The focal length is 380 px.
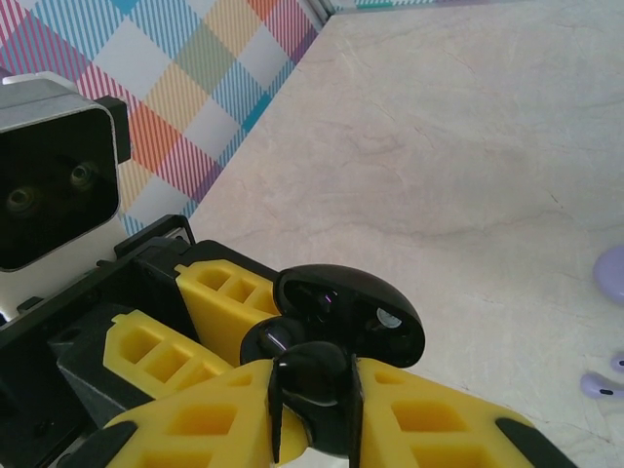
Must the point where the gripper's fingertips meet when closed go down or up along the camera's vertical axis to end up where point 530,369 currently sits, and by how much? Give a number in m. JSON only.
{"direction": "down", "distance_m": 0.074}

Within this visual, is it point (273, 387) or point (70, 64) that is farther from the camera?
point (70, 64)

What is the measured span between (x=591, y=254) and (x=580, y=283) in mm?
27

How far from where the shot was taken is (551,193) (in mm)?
361

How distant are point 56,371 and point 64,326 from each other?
1.5 cm

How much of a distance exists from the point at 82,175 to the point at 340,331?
8.9 cm

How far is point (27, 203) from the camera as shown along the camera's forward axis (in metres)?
0.101

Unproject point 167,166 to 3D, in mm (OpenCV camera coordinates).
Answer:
(-256, -126, 697)

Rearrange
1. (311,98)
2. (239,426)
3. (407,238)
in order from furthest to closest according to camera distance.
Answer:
1. (311,98)
2. (407,238)
3. (239,426)

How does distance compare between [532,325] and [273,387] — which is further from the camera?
[532,325]

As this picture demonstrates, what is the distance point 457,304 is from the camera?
364 millimetres

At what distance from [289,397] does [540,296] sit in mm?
308

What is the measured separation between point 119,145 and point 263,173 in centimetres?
50.1

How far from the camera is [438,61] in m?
0.523

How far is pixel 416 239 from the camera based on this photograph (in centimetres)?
42.0

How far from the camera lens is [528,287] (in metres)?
0.337

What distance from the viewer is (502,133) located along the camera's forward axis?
0.419 meters

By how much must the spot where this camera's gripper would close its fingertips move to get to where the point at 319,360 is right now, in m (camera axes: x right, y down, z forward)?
(0.001, -0.008, -0.009)

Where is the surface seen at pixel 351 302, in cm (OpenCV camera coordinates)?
(1.2, 1.9, 10.8)

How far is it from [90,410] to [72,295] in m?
0.037

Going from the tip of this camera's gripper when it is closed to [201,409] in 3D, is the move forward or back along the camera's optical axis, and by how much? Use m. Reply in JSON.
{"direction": "back", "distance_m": 0.024}

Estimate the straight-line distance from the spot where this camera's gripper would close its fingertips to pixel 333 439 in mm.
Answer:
20

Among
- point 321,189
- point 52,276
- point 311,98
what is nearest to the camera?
point 52,276

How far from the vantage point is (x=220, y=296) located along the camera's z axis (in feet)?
0.425

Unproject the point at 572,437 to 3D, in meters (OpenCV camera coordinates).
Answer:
(0.193, 0.147, 0.277)

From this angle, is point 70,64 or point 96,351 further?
point 70,64

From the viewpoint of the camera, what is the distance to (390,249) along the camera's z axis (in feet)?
1.418
